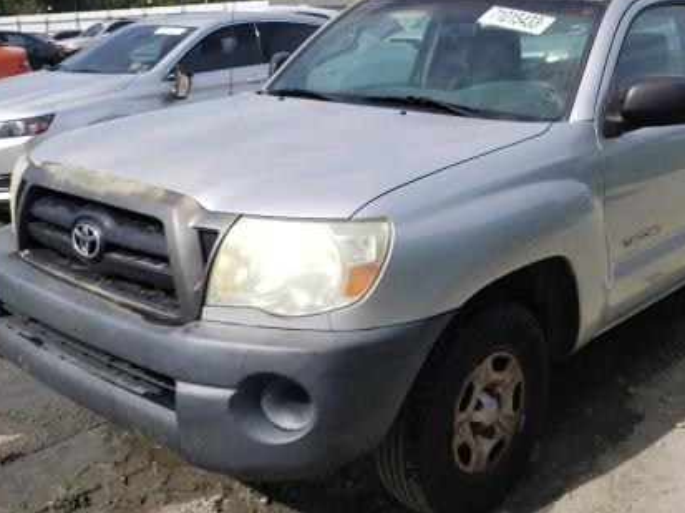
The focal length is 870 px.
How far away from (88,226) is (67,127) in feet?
14.7

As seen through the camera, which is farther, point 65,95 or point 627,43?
point 65,95

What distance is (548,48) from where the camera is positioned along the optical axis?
3361 millimetres

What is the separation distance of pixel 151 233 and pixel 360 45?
5.72 ft

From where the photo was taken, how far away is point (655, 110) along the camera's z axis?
305cm

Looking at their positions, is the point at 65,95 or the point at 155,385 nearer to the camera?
the point at 155,385

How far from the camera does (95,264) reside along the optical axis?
9.19ft

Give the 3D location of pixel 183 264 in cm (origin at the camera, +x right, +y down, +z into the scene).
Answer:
(-45, 2, 249)

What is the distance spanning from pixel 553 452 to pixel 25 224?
217 cm

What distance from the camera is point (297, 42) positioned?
8286 millimetres

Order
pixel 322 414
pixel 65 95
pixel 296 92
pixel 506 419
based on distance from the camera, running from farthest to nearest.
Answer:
1. pixel 65 95
2. pixel 296 92
3. pixel 506 419
4. pixel 322 414

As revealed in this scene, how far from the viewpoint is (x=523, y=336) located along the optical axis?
2.85 meters

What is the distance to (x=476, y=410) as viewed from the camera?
2.82 meters

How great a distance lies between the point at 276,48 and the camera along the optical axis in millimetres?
8106

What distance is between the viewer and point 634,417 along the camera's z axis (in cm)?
367

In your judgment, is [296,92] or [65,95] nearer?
[296,92]

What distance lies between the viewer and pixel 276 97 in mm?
3848

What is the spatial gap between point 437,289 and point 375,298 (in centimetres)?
21

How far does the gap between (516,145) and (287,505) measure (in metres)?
1.51

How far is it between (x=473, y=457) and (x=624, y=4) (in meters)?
1.93

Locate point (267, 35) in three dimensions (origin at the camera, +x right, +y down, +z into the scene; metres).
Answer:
(-0.68, -2.04, 8.06)

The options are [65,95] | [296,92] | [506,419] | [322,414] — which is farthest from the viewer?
[65,95]

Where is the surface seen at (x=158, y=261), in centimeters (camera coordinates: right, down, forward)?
(-54, 1, 263)
